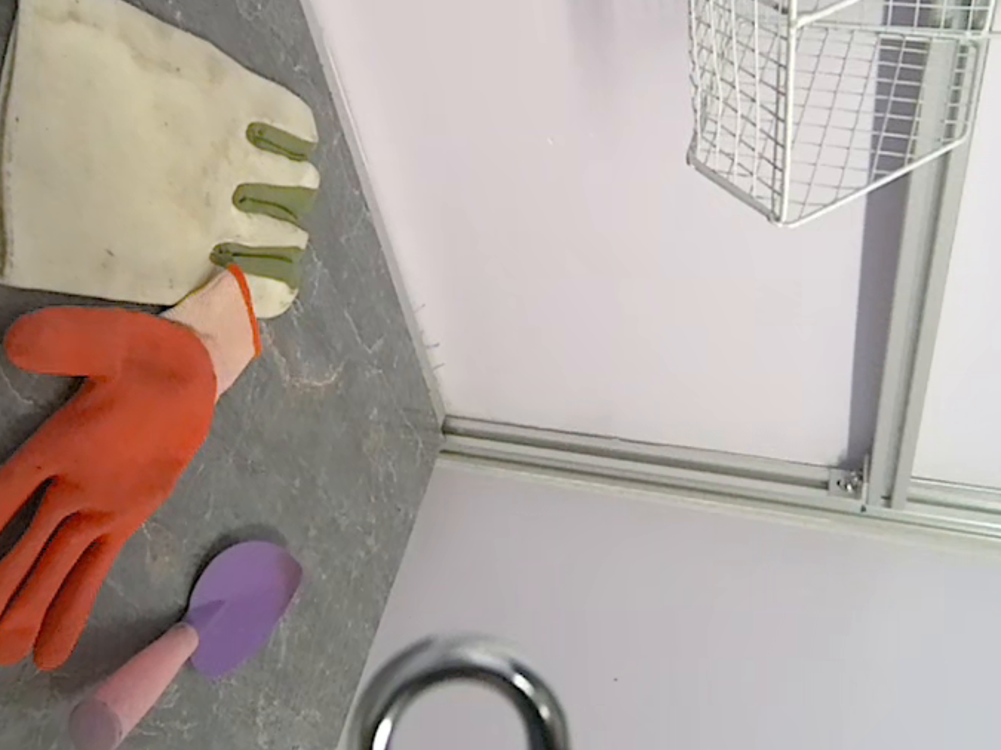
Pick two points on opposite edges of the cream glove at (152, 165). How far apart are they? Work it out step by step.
Physical size ≈ 12.8 cm
Edges: (130, 301), (176, 30)
Apparent size = √((176 − 130)² + (301 − 30)²) = 275 px
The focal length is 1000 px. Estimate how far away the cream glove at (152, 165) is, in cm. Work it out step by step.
Depth = focal length × physical size / apparent size = 1000 × 12.8 / 275 = 46.5 cm
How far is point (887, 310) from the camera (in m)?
0.735
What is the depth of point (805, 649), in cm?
79.6
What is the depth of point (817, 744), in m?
0.751
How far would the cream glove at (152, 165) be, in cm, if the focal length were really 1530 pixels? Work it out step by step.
Depth = focal length × physical size / apparent size = 1530 × 12.8 / 275 = 71.2 cm
